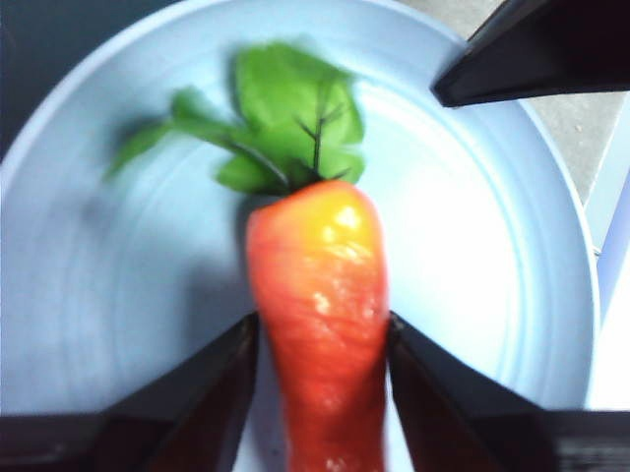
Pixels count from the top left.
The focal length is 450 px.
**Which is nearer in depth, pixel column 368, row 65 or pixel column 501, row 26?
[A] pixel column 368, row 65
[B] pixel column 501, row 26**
B

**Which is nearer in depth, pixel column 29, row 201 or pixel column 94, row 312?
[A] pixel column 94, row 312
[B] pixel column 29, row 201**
B

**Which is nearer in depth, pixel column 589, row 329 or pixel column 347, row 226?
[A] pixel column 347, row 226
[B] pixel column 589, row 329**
A

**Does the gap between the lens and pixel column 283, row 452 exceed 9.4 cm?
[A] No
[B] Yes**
B

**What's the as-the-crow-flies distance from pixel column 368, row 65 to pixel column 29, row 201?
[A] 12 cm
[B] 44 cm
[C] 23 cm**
A

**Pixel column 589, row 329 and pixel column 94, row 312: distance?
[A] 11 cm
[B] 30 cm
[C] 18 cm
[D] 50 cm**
C

